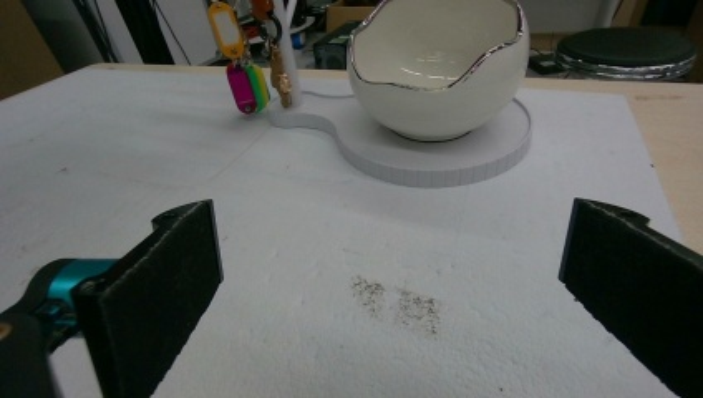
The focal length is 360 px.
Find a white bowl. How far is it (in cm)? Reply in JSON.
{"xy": [440, 50], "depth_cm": 31.5}
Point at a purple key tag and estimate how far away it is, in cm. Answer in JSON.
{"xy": [241, 85], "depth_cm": 35.6}
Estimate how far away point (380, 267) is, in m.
0.21
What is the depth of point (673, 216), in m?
0.23
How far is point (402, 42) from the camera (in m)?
0.32
